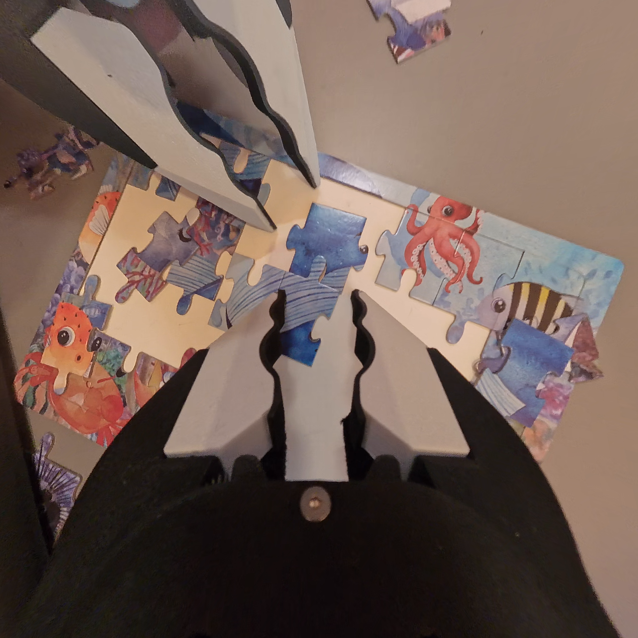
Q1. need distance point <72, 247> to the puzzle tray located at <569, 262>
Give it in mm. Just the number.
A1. 298

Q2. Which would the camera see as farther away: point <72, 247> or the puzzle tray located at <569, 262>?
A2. point <72, 247>

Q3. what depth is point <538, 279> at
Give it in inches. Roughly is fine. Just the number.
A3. 6

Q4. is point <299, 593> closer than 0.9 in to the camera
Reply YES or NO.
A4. NO

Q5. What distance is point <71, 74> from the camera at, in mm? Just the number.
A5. 84

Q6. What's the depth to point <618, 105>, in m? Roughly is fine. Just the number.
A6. 0.15

